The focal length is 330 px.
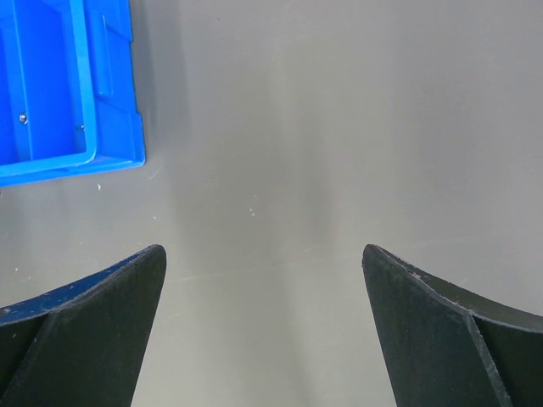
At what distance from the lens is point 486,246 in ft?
0.97

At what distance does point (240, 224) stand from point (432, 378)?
26.9 centimetres

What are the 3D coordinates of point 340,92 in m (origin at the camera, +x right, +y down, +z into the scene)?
(0.067, -0.109, 0.319)

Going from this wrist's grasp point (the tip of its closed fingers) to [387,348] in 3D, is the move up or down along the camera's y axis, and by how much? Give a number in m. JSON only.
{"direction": "down", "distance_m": 0.031}

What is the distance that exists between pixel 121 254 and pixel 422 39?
0.38 meters

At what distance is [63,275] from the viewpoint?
387 mm

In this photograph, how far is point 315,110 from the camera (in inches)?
12.76

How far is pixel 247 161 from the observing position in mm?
339

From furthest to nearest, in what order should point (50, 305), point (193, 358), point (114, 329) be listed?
point (193, 358) > point (114, 329) > point (50, 305)

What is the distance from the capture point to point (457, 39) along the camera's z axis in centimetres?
29.7

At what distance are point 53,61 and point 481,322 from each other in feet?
1.44

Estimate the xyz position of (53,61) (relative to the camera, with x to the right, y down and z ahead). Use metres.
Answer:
(-0.235, -0.157, 0.355)

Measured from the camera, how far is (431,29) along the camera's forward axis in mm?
301

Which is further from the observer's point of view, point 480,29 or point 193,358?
point 193,358

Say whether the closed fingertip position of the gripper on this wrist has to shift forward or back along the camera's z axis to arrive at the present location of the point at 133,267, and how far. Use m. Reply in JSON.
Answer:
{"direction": "back", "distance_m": 0.034}

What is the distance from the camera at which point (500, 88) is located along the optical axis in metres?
0.29

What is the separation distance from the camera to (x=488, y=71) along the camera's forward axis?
293 mm

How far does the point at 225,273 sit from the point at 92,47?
243 mm

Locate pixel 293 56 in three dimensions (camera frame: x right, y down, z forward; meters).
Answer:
(0.022, -0.148, 0.327)

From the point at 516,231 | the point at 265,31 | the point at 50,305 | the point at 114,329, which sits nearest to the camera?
the point at 50,305

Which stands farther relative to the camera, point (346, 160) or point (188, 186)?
point (188, 186)

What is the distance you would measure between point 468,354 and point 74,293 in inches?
3.84

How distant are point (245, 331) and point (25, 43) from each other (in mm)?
363

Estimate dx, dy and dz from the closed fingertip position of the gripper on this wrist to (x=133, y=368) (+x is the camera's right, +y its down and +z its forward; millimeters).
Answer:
(-45, 37, -33)

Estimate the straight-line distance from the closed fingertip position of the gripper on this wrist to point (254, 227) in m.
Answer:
0.19

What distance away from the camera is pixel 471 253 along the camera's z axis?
299 millimetres
